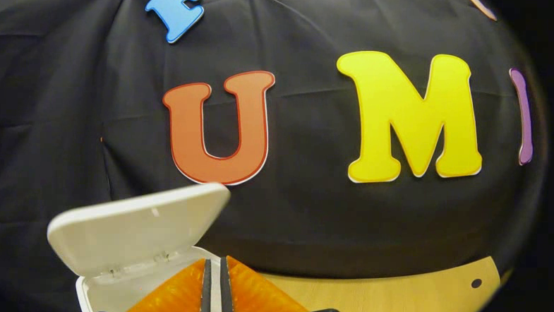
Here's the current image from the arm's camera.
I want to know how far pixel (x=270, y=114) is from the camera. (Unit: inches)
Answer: 19.0 inches
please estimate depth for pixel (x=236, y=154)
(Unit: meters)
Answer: 0.500 meters
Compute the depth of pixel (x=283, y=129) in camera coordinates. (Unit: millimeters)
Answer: 479 millimeters
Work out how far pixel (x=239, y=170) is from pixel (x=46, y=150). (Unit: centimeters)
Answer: 59.6 centimeters
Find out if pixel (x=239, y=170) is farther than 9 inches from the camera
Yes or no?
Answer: yes
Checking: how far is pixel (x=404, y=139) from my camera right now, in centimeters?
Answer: 40.9 centimeters
